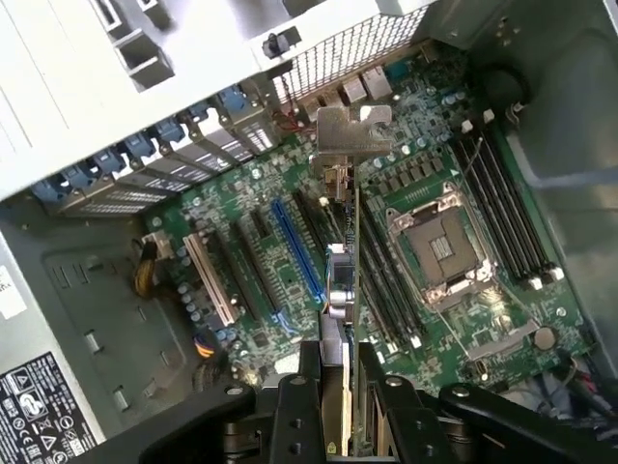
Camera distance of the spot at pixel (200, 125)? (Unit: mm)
Roughly 230 mm.
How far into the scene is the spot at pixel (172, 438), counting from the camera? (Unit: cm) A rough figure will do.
I'd say 8 cm.
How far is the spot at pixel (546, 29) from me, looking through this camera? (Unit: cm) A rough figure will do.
The camera is 23 cm from the spot at pixel (546, 29).
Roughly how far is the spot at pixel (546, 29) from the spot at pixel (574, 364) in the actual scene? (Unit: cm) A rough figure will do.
Estimated: 26 cm.
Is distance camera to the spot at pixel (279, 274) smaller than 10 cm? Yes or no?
no
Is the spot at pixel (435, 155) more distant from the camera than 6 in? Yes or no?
yes
